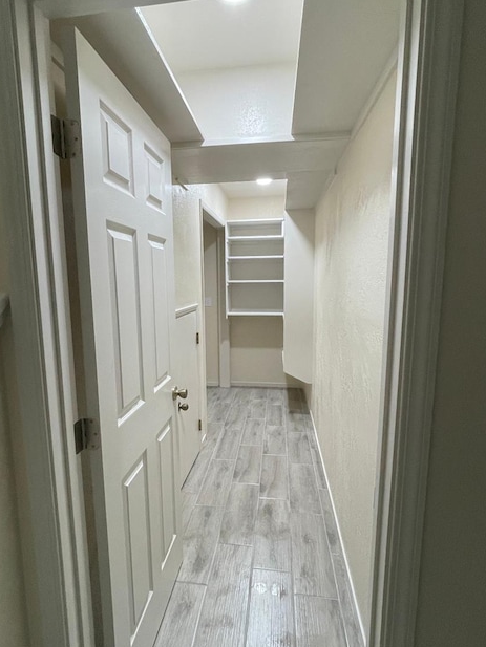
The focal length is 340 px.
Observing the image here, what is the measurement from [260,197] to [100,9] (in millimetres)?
3905

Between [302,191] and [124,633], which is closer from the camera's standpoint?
[124,633]

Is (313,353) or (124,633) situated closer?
(124,633)

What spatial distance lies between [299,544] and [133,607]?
1056 mm

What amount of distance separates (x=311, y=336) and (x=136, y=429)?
9.07 ft

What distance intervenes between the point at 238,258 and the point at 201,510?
3087 millimetres

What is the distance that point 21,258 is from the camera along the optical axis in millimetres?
776

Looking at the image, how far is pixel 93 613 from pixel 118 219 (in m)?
1.24

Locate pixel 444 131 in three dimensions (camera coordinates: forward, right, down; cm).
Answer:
(67, 37, -35)

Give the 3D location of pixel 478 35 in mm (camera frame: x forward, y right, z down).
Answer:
(649, 411, -507)

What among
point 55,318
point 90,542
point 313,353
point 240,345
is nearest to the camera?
point 55,318

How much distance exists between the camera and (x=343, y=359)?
192 cm

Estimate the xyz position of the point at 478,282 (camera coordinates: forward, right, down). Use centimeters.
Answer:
(69, 45, -8)

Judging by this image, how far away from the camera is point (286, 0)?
1.68 m

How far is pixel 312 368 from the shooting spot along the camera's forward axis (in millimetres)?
3652

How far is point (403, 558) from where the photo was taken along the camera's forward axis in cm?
76

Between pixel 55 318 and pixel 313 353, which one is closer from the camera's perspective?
pixel 55 318

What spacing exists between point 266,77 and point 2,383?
1960 millimetres

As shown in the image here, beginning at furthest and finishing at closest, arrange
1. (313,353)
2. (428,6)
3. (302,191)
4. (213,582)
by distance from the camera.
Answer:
(313,353)
(302,191)
(213,582)
(428,6)

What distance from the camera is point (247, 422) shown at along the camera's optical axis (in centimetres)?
363

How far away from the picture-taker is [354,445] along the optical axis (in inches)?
64.3

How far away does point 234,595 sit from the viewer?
1.58m

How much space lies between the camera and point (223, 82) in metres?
1.94
